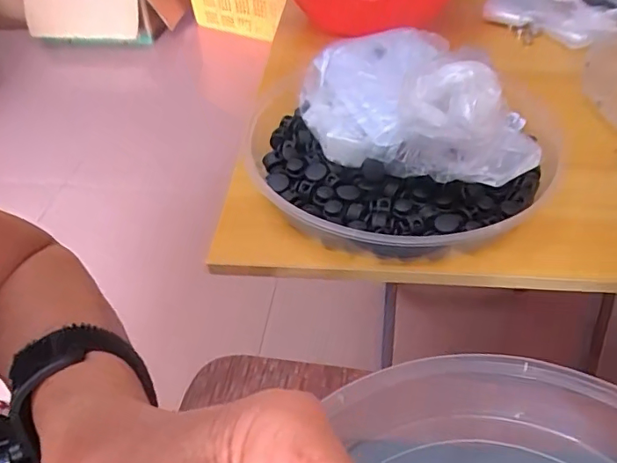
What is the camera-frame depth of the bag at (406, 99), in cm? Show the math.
Edge pixels: (299, 109), (539, 146)
True size across the view ≈ 17.7 cm
Apparent size = √((539 - 299)² + (146 - 109)²) = 243 px
Focal length ≈ 510 px
Depth = focal length · true size / apparent size = 510 · 17.7 / 243 = 37.1 cm
